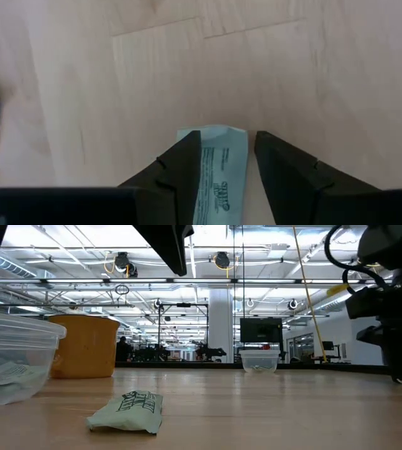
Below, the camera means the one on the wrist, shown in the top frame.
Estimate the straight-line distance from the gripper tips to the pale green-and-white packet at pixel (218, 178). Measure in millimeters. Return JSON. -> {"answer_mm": 19}
